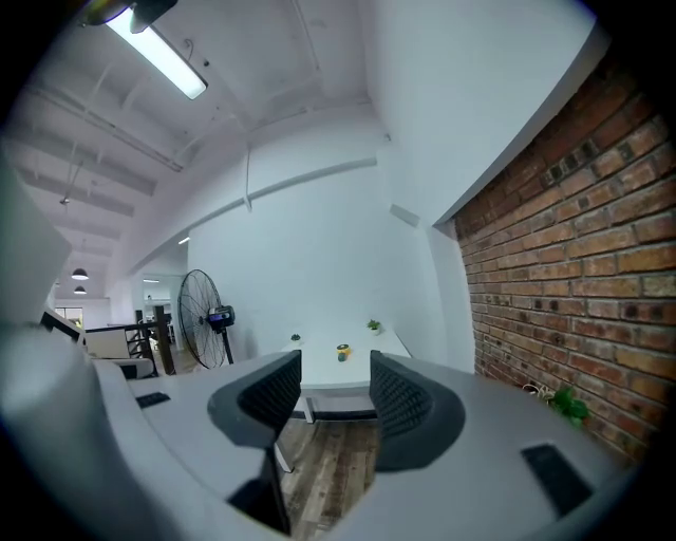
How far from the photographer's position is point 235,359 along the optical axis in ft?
3.997

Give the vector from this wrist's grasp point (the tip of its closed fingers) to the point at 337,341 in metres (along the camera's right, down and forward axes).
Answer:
(0.003, 0.403, 0.924)

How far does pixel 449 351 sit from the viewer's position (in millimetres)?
829

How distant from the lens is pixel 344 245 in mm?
1152

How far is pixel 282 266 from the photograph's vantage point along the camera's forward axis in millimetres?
1217

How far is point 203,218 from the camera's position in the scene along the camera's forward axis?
137.3 centimetres

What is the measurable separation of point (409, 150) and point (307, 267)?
1.126m

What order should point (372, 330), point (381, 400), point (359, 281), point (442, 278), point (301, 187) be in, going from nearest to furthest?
point (381, 400) < point (442, 278) < point (372, 330) < point (359, 281) < point (301, 187)

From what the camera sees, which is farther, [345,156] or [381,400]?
[345,156]

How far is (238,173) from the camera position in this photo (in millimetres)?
1331

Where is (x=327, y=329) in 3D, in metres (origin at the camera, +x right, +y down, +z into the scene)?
(-0.073, 0.396, 1.118)

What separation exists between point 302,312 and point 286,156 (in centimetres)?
138.6

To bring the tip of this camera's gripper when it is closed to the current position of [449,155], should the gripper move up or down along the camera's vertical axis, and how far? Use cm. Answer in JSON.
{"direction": "up", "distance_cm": 59.8}

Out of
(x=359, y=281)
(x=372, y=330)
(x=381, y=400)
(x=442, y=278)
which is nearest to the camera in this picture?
(x=381, y=400)

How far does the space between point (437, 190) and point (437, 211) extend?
122mm

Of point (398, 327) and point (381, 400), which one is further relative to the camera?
point (398, 327)

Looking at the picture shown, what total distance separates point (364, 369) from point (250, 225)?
1.413 m

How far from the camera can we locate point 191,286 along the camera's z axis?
1.214 meters

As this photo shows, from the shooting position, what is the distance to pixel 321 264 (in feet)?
3.831

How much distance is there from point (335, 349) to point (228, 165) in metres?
2.112

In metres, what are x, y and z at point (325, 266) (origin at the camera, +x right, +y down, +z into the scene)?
(-0.090, -0.055, 1.161)

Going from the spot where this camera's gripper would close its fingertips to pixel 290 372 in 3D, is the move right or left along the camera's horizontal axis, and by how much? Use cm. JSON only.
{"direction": "left", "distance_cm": 2.4}

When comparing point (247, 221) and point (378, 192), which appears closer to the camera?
point (378, 192)

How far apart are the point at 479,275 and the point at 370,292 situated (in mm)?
681

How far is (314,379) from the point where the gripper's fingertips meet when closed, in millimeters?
591

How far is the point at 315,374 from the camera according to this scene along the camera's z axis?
2.005 feet

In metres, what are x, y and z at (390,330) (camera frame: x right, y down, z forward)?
(0.361, 0.387, 1.044)
